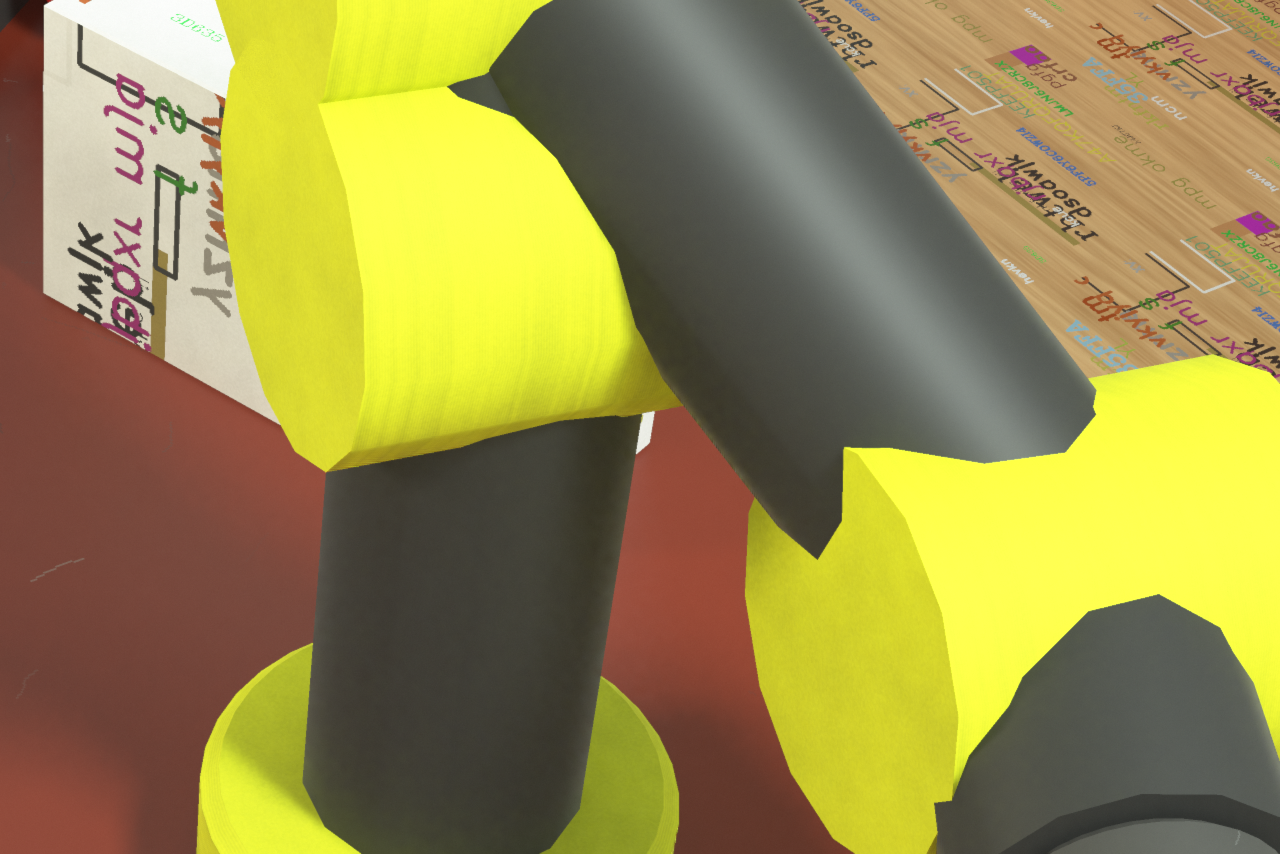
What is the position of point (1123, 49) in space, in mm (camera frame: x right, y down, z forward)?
(396, -310, 2509)

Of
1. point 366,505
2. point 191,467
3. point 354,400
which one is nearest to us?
point 354,400

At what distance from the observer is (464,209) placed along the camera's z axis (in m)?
0.540

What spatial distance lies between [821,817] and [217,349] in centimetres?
29.6

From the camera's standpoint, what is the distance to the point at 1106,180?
2.354 metres

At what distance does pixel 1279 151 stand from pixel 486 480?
1.922 m

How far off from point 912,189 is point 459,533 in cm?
11.3

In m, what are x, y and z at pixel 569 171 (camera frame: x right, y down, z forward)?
(-0.013, -0.046, 0.546)

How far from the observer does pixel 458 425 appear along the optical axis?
56.1cm

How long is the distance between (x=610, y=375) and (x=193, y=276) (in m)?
0.270

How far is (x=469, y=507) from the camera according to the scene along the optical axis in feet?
1.935

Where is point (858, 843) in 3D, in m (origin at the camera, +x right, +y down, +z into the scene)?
(0.041, 0.077, 0.568)

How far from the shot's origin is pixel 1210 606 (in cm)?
54.3

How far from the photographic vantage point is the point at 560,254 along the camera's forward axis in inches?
21.52

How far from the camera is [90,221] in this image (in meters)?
0.824

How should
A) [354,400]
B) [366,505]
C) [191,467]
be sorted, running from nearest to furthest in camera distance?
[354,400]
[366,505]
[191,467]

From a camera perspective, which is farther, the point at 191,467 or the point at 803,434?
the point at 191,467

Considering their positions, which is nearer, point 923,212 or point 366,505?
point 923,212

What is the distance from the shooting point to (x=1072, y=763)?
513mm

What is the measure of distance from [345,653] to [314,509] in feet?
0.560

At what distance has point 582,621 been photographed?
62.3 cm

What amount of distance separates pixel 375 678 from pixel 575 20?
157mm

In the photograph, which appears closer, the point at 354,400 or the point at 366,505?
the point at 354,400
